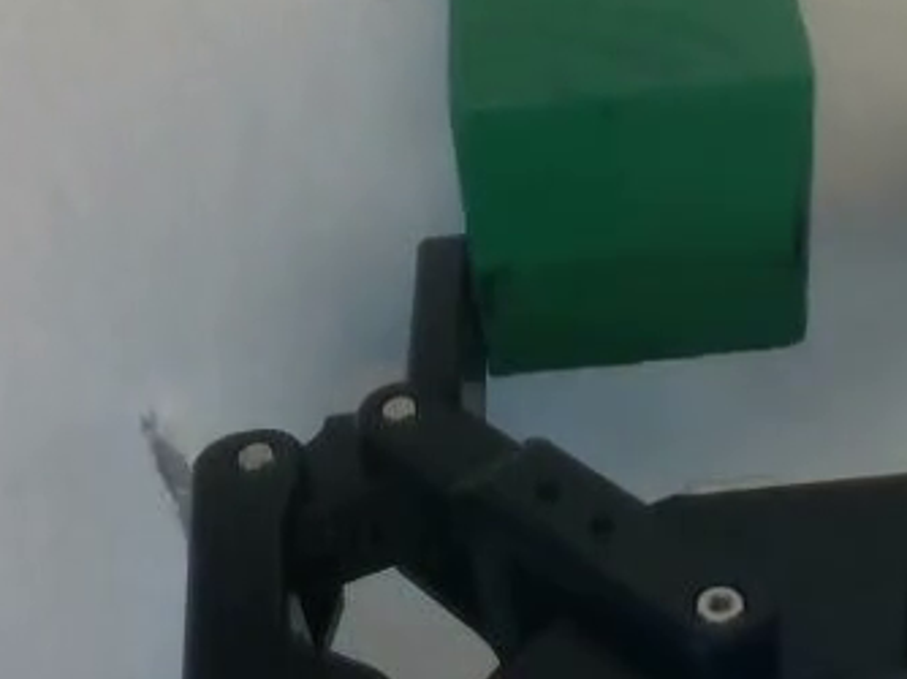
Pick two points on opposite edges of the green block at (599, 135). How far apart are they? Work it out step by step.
Physical span ≈ 4.8 cm
Edge pixels: (454, 151), (813, 113)
Span in the image = sqrt((813 - 454)^2 + (151 - 113)^2) = 361 px
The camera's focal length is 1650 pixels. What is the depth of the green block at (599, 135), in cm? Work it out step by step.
Depth = focal length * physical span / span in the image = 1650 * 4.8 / 361 = 21.9 cm
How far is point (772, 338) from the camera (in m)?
0.245
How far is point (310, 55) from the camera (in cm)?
26.5
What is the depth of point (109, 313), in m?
0.301
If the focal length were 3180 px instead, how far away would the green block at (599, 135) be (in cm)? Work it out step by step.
Depth = focal length * physical span / span in the image = 3180 * 4.8 / 361 = 42.3 cm
